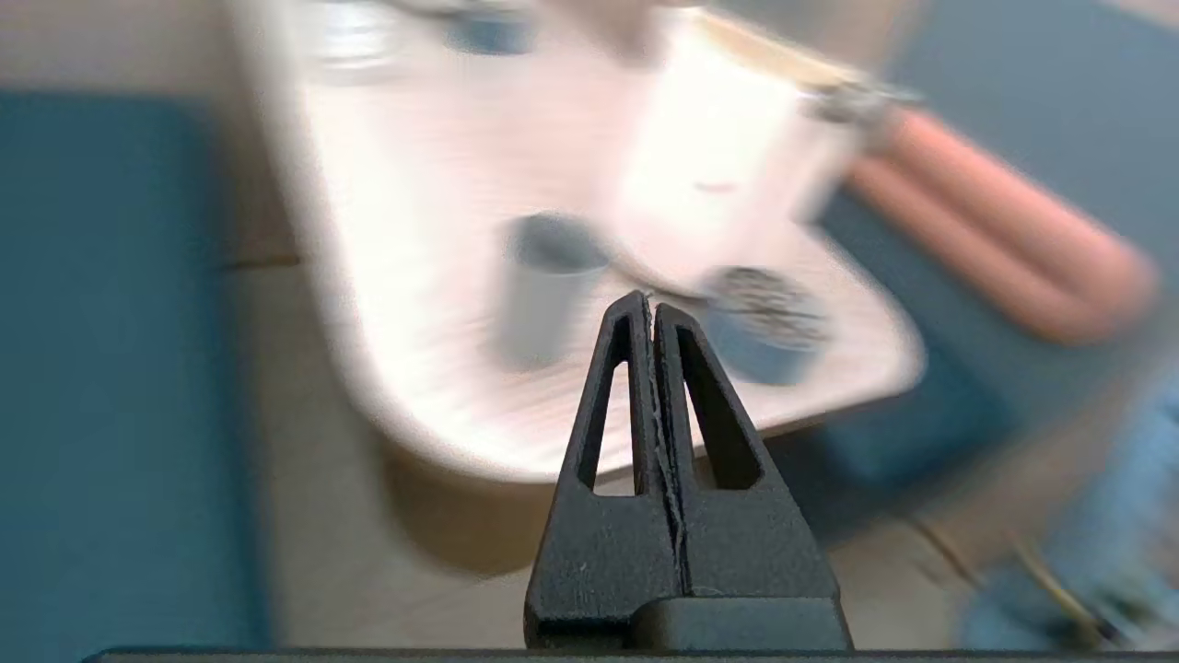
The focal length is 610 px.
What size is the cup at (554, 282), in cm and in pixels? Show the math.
True size: about 12.8 cm
Edges: (543, 367), (563, 215)
Size in the image = sqrt((563 - 543)^2 + (367 - 215)^2) = 153 px
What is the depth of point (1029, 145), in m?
1.13
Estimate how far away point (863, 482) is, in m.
1.01
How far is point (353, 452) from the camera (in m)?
1.24
